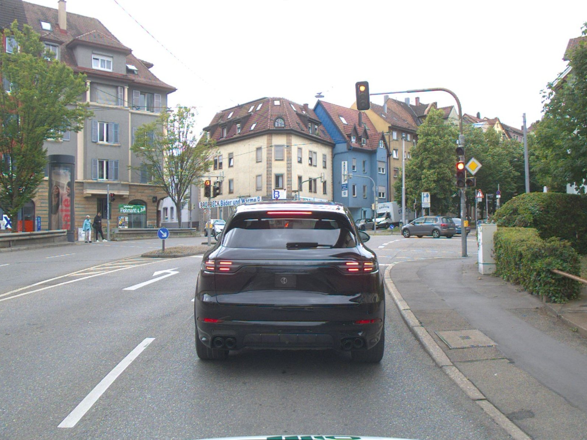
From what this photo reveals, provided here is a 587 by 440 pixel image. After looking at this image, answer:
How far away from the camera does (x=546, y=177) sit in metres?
16.8

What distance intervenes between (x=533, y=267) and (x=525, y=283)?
953 millimetres

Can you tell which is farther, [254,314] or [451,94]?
[451,94]

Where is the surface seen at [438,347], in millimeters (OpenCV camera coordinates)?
(1636, 1379, 6741)

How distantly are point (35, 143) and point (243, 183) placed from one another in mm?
44265

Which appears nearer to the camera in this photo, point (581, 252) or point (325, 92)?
point (581, 252)

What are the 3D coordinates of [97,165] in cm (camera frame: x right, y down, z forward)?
(-1747, -467, 5237)

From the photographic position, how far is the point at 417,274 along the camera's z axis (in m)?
13.9

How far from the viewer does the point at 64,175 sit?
33.5m

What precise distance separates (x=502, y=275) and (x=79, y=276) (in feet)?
31.9

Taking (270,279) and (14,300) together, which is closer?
(270,279)

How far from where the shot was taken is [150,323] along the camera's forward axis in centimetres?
821

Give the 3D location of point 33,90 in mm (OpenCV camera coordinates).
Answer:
(-12066, -5757, 27230)

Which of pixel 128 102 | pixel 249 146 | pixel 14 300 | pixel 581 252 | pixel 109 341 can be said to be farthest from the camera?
pixel 249 146

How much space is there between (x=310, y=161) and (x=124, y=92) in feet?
87.7

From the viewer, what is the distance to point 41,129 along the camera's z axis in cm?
2708

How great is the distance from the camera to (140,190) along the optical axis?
56.0 meters

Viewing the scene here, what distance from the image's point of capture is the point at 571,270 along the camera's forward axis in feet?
28.5

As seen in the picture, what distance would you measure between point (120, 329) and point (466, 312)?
4.83m

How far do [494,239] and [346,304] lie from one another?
827 cm

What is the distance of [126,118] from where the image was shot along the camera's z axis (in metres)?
54.4

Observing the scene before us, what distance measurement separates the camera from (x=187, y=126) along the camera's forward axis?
1948 inches

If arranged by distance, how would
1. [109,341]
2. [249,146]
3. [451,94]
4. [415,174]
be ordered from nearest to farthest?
[109,341], [451,94], [415,174], [249,146]
